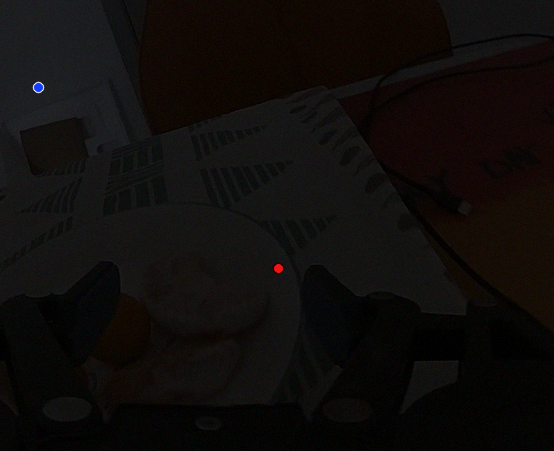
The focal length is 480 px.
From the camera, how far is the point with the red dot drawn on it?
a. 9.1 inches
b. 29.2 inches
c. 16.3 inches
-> a. 9.1 inches
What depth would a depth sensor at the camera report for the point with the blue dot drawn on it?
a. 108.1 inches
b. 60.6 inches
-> b. 60.6 inches
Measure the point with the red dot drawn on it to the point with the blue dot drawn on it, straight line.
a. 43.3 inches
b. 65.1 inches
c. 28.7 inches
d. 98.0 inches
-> b. 65.1 inches
